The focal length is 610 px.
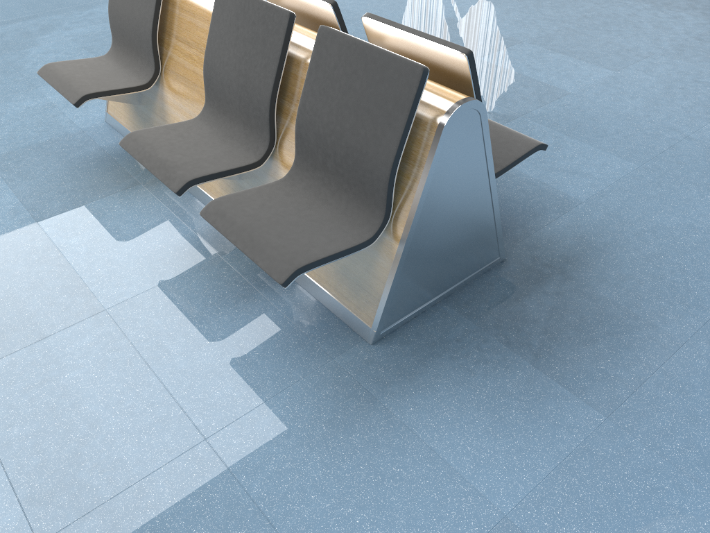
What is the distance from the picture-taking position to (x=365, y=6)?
5.08 m

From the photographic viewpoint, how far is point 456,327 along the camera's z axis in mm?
2206

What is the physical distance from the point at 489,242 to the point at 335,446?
100 cm

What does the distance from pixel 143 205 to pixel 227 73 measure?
0.77 m

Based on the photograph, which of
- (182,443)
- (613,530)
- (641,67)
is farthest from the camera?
(641,67)

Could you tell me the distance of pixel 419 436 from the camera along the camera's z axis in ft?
6.07

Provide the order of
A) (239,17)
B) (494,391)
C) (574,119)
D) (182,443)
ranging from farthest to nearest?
(574,119) > (239,17) > (494,391) > (182,443)

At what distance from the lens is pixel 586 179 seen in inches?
117

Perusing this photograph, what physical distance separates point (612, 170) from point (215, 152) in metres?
1.93

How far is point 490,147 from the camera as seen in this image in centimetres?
202

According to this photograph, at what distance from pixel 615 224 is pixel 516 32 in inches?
96.9

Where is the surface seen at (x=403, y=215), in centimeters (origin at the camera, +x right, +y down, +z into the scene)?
(15, -16, 196)

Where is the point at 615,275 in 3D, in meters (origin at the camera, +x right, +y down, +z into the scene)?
(1.03, 0.03, 2.43)

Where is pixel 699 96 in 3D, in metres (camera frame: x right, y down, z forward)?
(2.08, -1.03, 3.71)

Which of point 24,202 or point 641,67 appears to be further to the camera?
point 641,67

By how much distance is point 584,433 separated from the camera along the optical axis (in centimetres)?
186

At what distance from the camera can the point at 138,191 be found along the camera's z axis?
291 cm

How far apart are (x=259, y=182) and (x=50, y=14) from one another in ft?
11.9

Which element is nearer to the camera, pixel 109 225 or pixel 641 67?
pixel 109 225

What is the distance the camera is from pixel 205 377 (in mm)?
2028

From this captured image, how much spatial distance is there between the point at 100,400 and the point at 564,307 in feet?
5.40

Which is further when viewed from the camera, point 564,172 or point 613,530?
point 564,172

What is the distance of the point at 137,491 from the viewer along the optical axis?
171 cm
